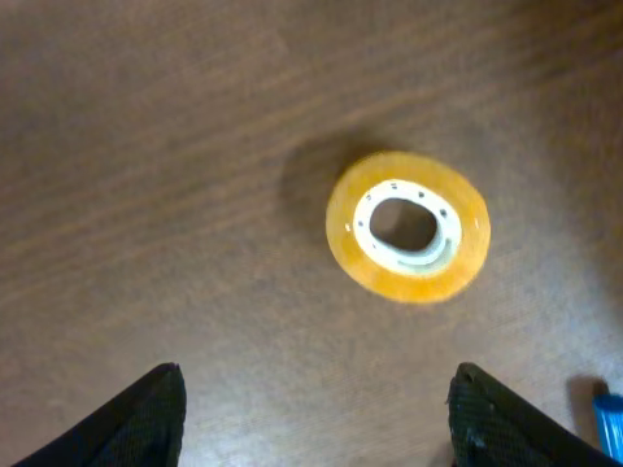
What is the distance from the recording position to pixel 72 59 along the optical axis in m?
0.159

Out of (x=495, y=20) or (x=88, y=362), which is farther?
(x=88, y=362)

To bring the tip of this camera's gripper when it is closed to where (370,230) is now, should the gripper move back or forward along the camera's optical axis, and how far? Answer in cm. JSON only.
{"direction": "forward", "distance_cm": 7.1}

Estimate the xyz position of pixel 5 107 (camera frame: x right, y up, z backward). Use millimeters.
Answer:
(-118, 49, -165)

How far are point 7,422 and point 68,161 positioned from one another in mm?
127

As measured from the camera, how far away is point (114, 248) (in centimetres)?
17.5

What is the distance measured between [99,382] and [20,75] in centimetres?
13.0

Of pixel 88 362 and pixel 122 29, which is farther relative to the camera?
pixel 88 362

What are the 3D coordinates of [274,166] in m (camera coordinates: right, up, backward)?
(-0.014, 0.026, -0.163)

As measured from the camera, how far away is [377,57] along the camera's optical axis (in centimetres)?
15.2

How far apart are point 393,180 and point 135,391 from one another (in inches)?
3.94

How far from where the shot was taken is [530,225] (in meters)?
0.161

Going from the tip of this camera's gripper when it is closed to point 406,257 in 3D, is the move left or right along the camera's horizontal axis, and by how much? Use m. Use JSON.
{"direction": "right", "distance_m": 0.034}

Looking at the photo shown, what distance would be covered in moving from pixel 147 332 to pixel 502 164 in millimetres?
160

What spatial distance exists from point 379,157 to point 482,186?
4.6cm

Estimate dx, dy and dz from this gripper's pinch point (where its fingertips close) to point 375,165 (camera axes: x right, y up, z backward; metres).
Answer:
(0.020, 0.057, -0.048)

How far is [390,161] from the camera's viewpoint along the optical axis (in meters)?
0.142

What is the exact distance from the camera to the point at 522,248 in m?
0.164

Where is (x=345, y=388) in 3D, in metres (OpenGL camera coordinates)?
(0.015, -0.067, -0.181)

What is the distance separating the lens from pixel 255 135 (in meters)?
0.161

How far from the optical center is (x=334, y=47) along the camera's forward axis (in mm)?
152

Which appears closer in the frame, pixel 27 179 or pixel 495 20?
pixel 495 20

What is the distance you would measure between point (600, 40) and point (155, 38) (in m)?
0.161

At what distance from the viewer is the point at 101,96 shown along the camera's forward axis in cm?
16.2

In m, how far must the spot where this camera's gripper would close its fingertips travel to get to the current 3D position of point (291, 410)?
0.101
